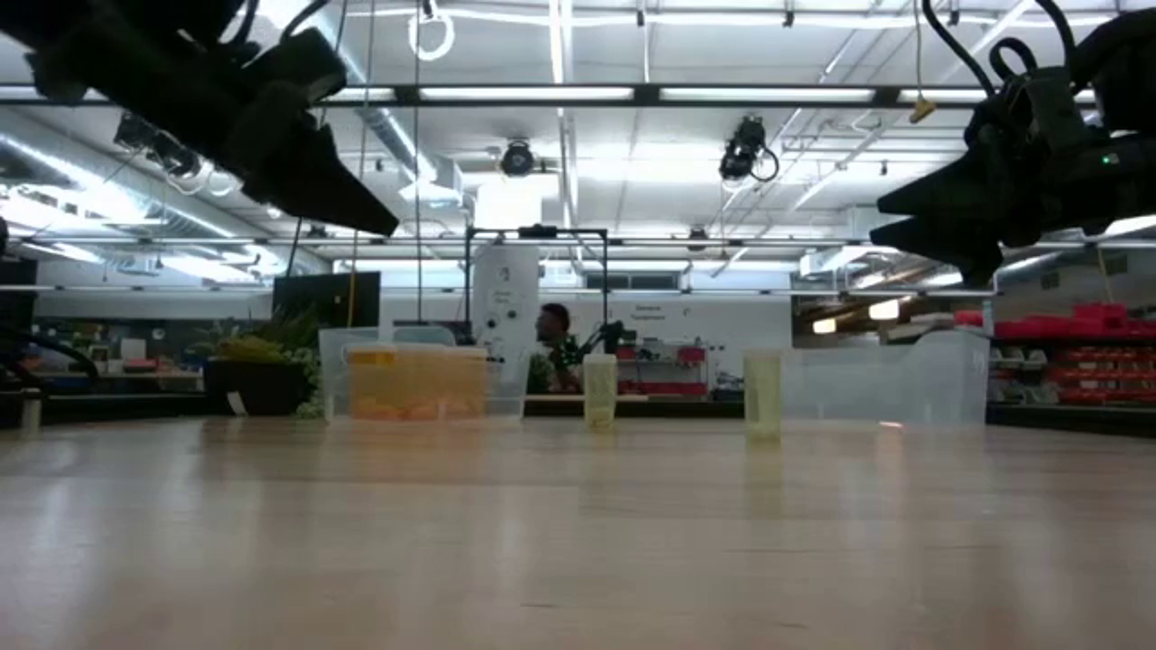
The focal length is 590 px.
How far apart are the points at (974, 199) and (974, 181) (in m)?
0.019
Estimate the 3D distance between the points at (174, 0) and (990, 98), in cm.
55.0
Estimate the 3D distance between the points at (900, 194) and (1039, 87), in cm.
9.5
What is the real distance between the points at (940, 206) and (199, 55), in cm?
49.2
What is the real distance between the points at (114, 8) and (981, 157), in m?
0.550
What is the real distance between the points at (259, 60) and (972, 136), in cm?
52.1
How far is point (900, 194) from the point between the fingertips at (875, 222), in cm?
3.3
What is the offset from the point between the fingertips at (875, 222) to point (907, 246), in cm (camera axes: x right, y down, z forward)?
2.9, 1.7, 0.9
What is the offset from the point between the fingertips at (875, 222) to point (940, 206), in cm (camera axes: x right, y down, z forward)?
2.0, -0.3, -4.7
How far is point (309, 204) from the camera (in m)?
0.382
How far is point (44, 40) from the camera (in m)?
0.367
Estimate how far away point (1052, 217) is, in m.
0.390
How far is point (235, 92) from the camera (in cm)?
37.3
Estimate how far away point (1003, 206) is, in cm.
37.5
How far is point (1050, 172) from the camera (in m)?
0.339
